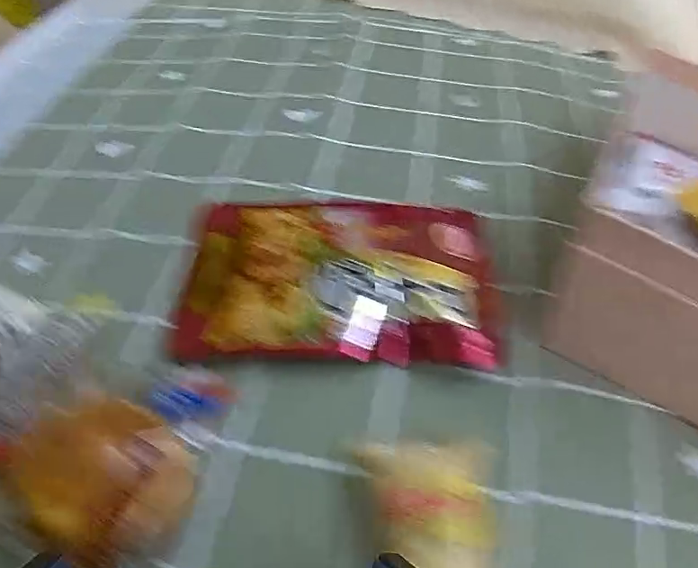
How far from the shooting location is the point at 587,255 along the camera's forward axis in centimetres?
22.4

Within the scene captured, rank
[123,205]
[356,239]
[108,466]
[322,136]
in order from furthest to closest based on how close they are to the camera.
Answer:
1. [322,136]
2. [123,205]
3. [356,239]
4. [108,466]

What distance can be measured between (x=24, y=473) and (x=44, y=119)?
29.3 cm

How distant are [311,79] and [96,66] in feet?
0.535

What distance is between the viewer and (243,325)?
9.80 inches

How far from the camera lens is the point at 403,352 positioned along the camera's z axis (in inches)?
9.76

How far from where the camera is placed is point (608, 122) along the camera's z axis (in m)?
0.410

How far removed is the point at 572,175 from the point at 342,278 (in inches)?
6.66

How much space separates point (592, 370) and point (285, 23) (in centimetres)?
37.3

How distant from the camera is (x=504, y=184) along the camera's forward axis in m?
0.345

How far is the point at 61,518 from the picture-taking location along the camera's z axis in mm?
167

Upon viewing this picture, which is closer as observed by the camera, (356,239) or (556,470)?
(556,470)

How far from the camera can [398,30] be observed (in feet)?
1.641

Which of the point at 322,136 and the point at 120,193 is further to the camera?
the point at 322,136

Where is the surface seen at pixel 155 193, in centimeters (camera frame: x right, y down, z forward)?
(-9.6, -4.7, 32.8)

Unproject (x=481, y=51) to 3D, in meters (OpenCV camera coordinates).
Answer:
(0.104, -0.176, 0.479)

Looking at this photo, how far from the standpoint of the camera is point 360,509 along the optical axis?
0.206 metres

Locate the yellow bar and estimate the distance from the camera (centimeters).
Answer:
[434, 501], 18.6 centimeters

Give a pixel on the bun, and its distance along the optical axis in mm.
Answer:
(101, 483), 173 mm
